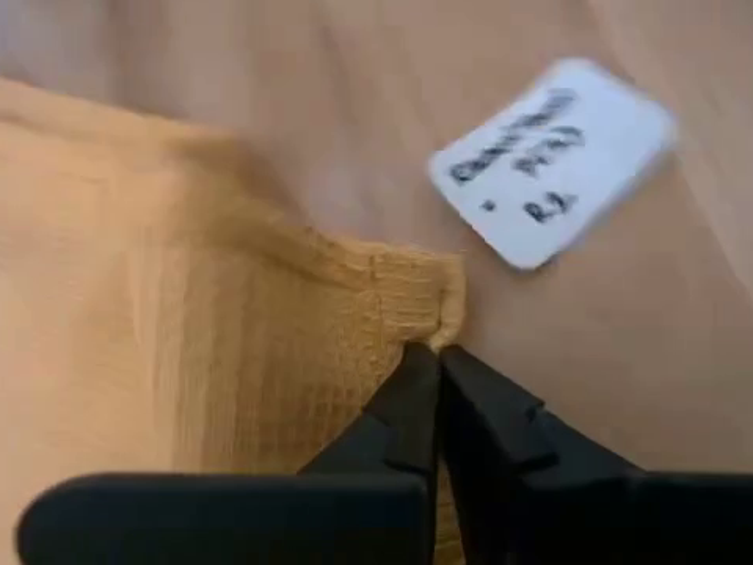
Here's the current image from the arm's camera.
Q1. Would nudging the camera leftward bring the cloth at column 239, row 308 closer to the middle of the view?
A1. yes

Q2. Would a person facing the camera need to reach to their right to get the small white label at column 538, row 171?
A2. no

